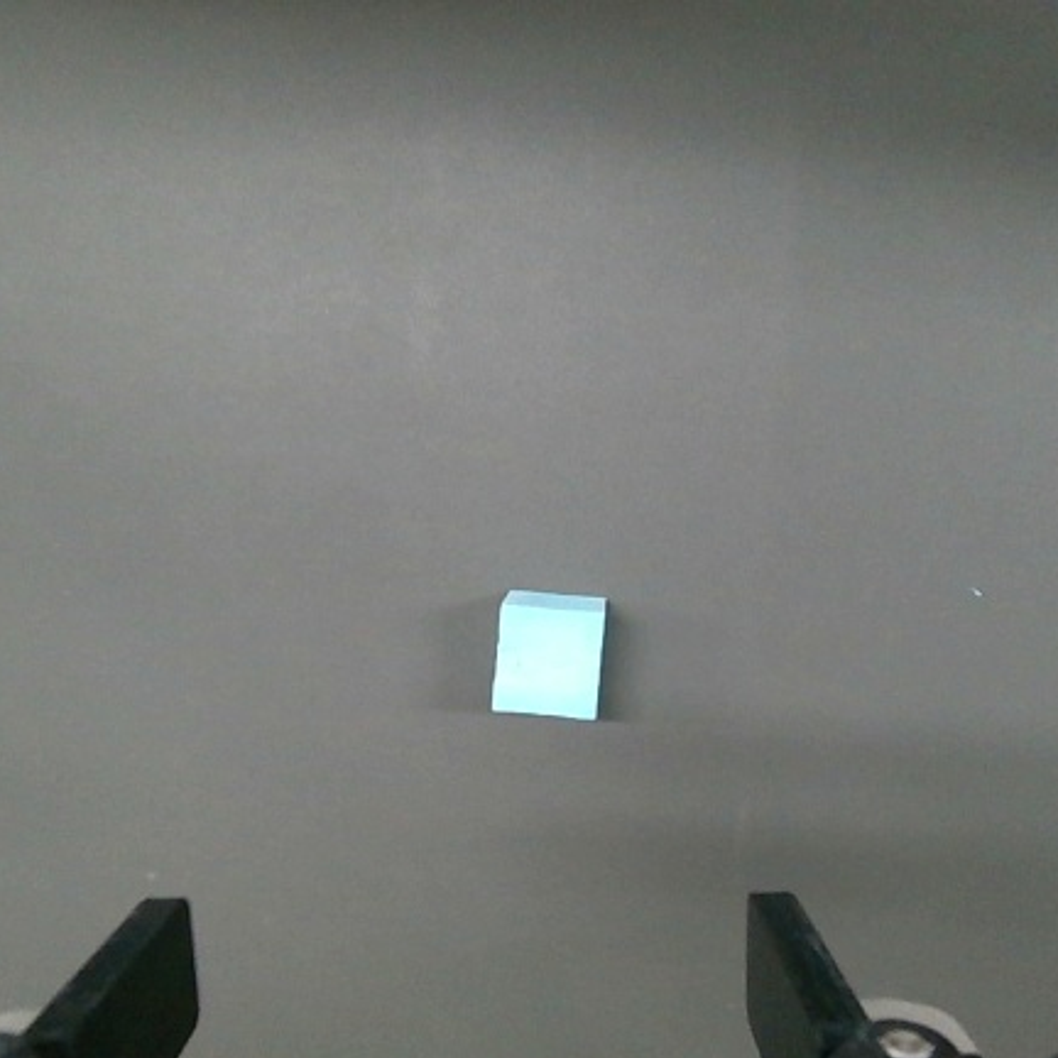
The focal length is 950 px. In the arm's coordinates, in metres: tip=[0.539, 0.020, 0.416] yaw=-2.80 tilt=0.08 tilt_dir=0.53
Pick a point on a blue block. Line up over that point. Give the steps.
Blue block: at (547, 657)
Going straight down, the gripper lands at: (567, 645)
Error right in the image ≈ -0.011 m
Error up in the image ≈ -0.007 m
Image right, in the arm's axes = (cos(yaw), sin(yaw)) = (cos(-2.80), sin(-2.80)) = (-0.942, -0.335)
Image up, in the arm's axes = (-sin(yaw), cos(yaw)) = (0.335, -0.942)
Move = error right × image right + error up × image up = -0.011 × (-0.942, -0.335) + (-0.007) × (0.335, -0.942) = (0.008, 0.010) m
New position = tip + move = (0.539, 0.020) + (0.008, 0.010) = (0.547, 0.030) m
Distance to move = √(0.008² + 0.010²) = 0.013 m
Lined up before moving (within 0.02 m)? 0.013 < 0.02, so yes
